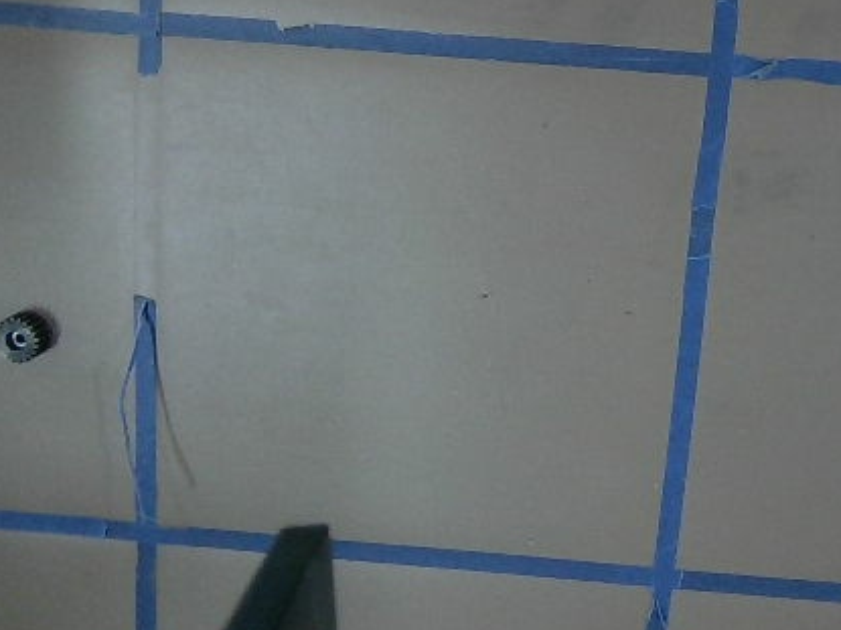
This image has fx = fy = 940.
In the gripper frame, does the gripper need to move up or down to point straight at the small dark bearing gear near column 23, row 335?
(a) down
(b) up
a
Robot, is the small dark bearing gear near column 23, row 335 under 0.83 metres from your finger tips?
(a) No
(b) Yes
b
